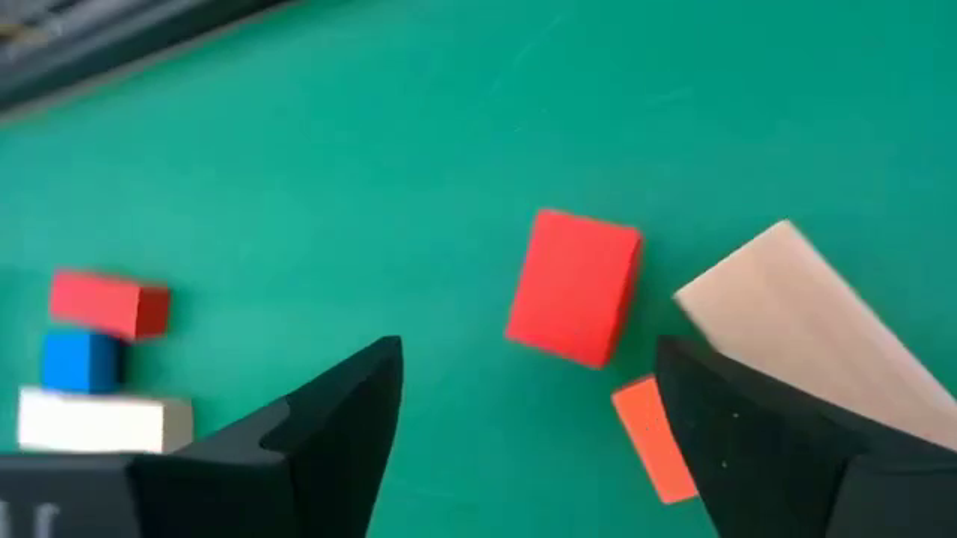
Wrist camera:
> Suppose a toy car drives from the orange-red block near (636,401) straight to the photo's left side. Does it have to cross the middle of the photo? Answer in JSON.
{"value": "yes"}
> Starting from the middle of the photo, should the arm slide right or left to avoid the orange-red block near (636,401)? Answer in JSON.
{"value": "left"}
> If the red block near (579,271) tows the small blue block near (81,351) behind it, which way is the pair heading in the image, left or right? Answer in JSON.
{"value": "right"}
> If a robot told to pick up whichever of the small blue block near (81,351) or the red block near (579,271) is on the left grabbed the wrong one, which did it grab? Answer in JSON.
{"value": "the red block"}
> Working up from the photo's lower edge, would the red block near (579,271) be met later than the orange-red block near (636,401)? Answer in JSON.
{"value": "yes"}
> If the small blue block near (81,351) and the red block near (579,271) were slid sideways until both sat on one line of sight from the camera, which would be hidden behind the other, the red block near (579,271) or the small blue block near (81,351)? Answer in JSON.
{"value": "the small blue block"}
